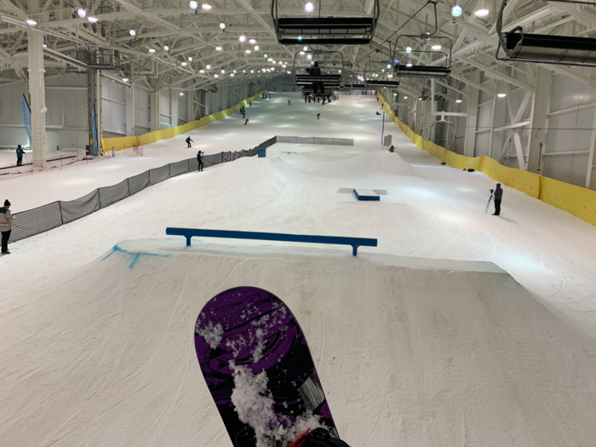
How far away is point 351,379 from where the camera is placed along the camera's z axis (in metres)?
4.45

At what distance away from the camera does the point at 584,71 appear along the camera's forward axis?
1608cm

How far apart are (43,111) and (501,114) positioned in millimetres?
26867

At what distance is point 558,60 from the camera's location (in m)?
6.05

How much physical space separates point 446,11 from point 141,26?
18722 mm

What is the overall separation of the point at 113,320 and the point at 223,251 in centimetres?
191

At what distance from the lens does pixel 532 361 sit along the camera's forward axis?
4.68 meters

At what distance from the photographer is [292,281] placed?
5789 millimetres

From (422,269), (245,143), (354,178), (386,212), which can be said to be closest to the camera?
(422,269)

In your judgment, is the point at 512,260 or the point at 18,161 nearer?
the point at 512,260

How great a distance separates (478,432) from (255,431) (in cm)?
221

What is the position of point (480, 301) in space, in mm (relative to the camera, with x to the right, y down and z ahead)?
(2472, 1060, 5414)

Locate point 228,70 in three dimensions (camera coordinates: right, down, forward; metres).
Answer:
(-7.64, -16.87, 44.03)

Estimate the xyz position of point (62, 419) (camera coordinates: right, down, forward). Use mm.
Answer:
(-2412, 2006, 4098)

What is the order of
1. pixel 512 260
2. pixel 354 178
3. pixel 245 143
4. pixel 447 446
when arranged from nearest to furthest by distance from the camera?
pixel 447 446, pixel 512 260, pixel 354 178, pixel 245 143

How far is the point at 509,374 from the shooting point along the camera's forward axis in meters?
4.52

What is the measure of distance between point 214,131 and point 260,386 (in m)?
40.8

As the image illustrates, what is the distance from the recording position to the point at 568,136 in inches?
706

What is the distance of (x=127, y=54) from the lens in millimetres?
32812

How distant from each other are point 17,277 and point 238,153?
19.5 m

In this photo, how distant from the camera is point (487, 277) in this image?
18.8 feet

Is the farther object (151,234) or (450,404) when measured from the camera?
(151,234)

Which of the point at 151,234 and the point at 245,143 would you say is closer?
the point at 151,234
